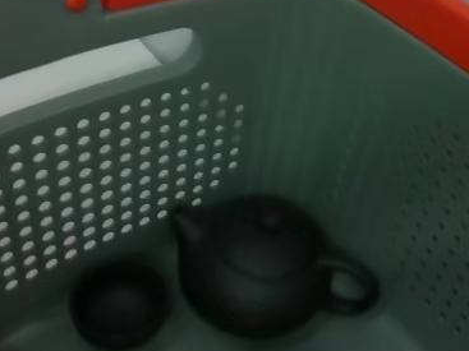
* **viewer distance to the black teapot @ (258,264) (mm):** 388
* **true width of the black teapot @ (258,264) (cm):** 8.3
